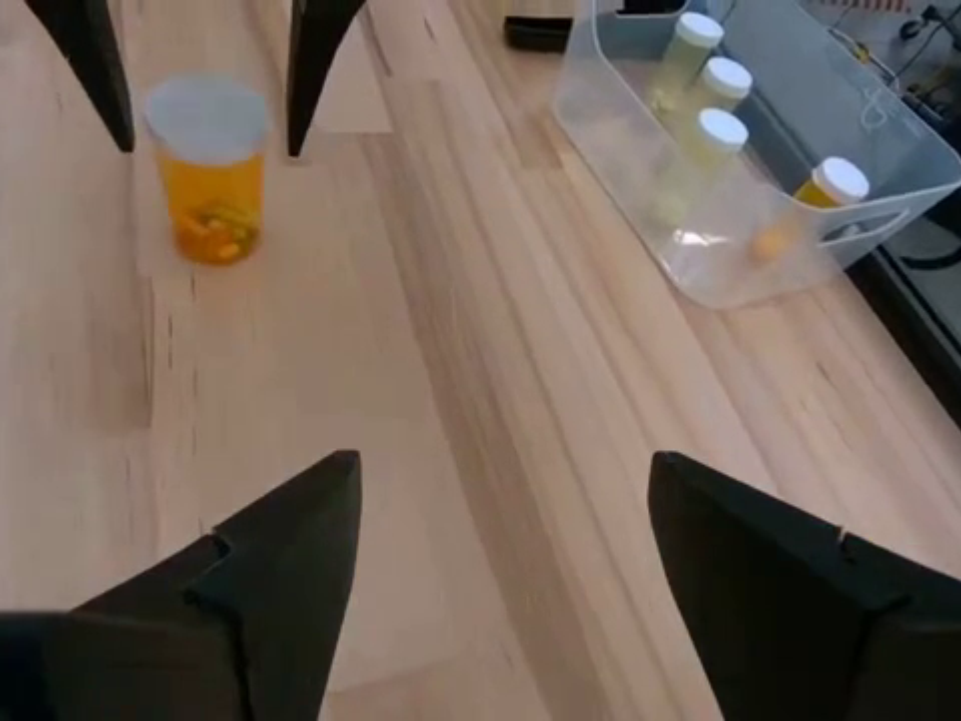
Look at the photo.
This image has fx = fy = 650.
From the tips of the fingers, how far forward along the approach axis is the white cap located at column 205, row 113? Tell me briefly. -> Around 16.4 centimeters forward.
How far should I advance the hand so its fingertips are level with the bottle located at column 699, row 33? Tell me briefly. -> Roughly 31.9 centimeters ahead of the tips.
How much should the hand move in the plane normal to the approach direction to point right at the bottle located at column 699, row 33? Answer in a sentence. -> In the gripper's frame, pointing the fingers straight at the bottle located at column 699, row 33 calls for a shift of 13.0 centimeters to the right and 10.4 centimeters up.
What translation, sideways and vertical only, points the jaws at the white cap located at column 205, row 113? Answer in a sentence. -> Move 10.4 centimeters to the left and 5.9 centimeters up to align with the white cap located at column 205, row 113.
